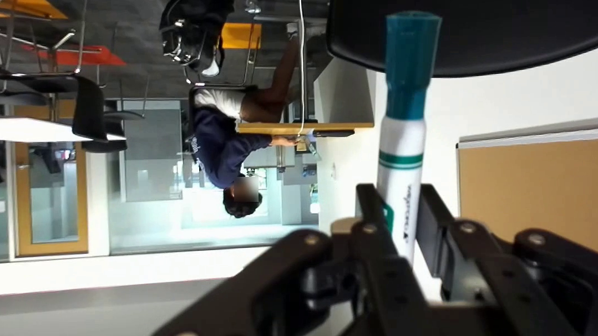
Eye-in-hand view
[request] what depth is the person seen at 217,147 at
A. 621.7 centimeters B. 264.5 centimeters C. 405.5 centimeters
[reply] B
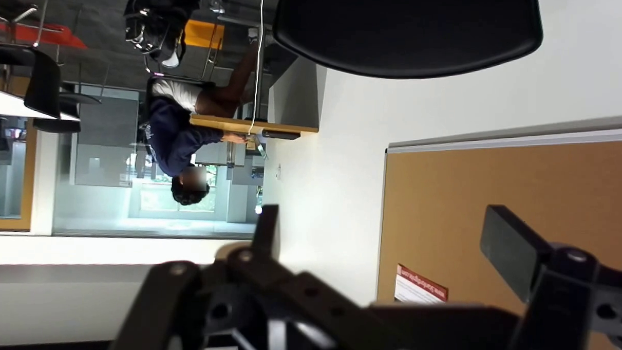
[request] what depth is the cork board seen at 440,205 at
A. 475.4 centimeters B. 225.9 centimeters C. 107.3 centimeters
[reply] C
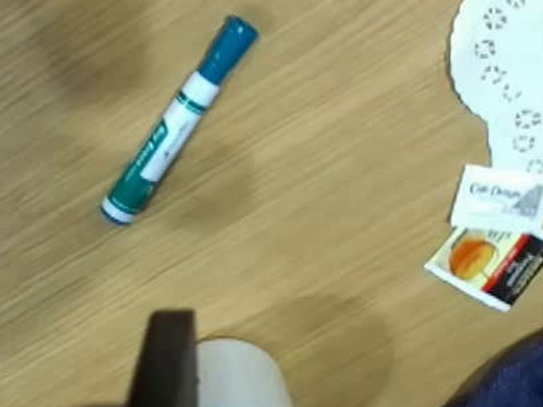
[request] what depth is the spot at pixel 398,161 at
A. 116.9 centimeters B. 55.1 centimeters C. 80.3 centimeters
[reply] B
